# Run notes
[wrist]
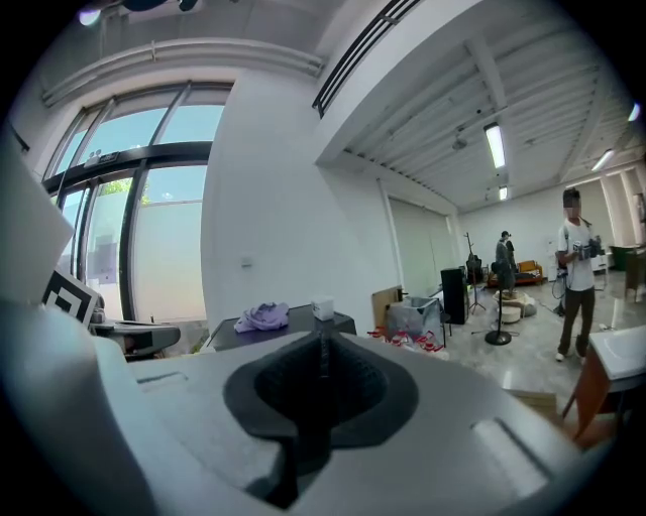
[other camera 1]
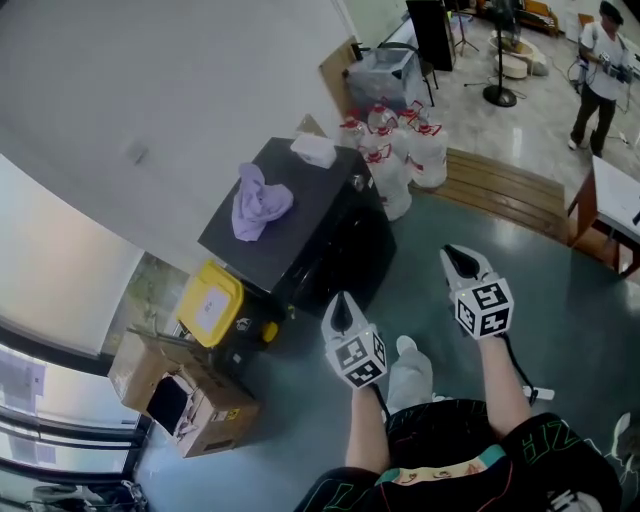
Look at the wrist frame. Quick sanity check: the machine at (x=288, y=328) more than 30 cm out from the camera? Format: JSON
{"value": true}

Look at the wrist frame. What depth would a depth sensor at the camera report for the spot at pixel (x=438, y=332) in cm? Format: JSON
{"value_cm": 154}

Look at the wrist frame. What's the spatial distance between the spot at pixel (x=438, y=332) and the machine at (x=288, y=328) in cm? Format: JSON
{"value_cm": 196}

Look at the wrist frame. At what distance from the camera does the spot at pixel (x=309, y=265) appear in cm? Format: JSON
{"value_cm": 146}

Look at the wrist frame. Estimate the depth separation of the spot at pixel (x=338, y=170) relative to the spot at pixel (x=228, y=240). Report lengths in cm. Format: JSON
{"value_cm": 69}

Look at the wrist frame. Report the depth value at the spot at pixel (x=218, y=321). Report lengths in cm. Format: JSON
{"value_cm": 101}

